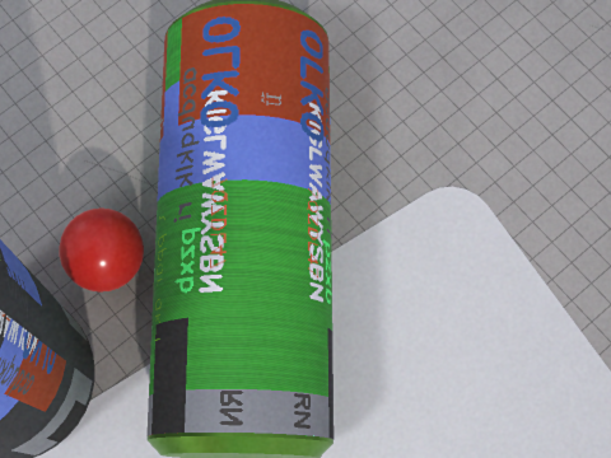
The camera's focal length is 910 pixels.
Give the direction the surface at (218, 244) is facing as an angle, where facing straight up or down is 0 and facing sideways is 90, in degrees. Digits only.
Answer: 14
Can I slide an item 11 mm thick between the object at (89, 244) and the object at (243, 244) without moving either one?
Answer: Nope.
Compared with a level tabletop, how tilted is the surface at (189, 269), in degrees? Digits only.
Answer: 34
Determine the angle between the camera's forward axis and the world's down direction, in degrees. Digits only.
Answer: 17
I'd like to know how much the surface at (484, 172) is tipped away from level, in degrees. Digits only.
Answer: 0
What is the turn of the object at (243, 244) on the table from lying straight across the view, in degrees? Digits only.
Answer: 90
